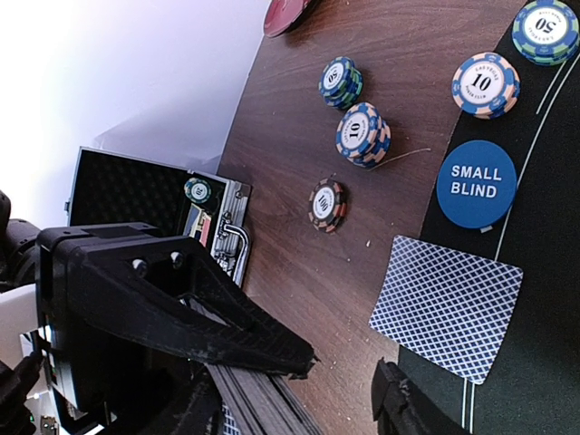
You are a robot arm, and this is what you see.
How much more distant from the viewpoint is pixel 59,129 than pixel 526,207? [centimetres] About 28.2 cm.
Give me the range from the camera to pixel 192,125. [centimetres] About 52.3 cm.
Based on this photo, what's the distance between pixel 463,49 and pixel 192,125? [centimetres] About 47.1 cm.
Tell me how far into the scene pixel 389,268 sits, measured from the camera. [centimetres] About 18.8 cm.
